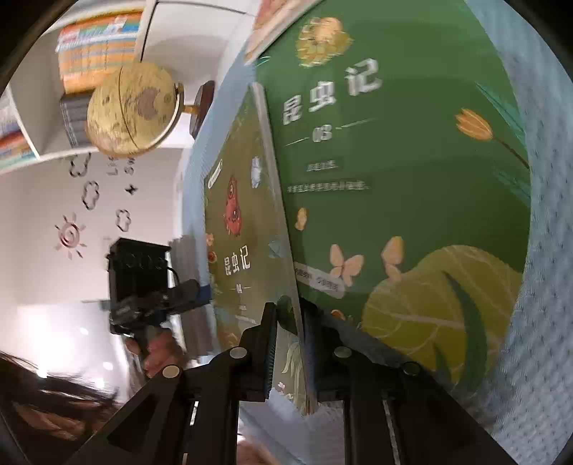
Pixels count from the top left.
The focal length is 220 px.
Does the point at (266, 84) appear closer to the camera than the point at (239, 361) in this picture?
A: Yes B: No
B: No
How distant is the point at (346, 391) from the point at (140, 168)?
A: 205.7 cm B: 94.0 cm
A: 205.7 cm
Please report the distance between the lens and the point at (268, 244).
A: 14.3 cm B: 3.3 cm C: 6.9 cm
A: 14.3 cm
